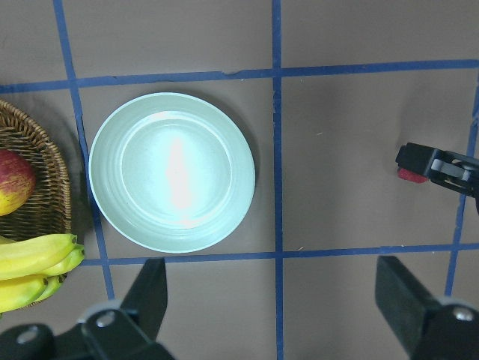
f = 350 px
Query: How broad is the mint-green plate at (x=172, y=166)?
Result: 19.4 cm
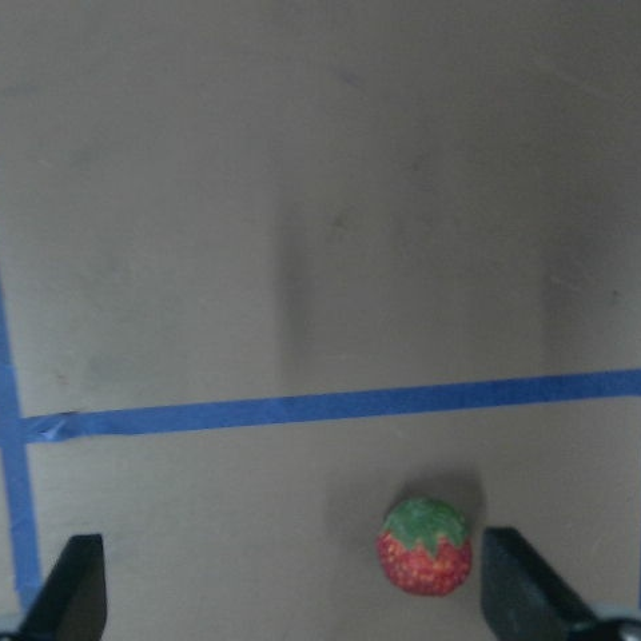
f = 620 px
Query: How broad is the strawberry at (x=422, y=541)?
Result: 3.1 cm
